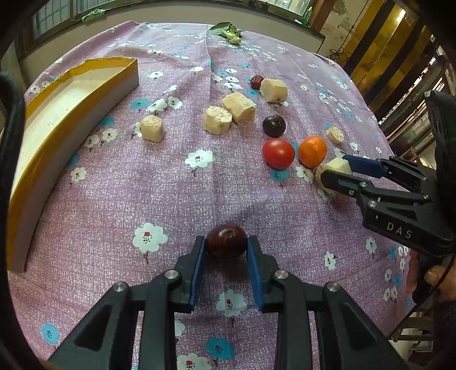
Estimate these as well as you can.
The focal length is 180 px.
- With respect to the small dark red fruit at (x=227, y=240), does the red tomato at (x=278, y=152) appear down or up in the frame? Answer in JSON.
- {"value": "up"}
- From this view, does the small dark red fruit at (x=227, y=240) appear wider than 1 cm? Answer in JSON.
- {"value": true}
